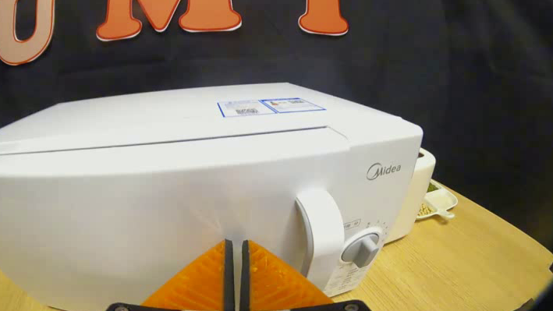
- Quick one: the white box-shaped microwave at (164,190) or pixel (125,83), which is farther out from the camera?
- pixel (125,83)
- So how far away from us is pixel (365,37) in this picture?
- approximately 64.8 cm
- Which one is farther, camera-wise: pixel (297,299) or pixel (222,212)?
- pixel (222,212)
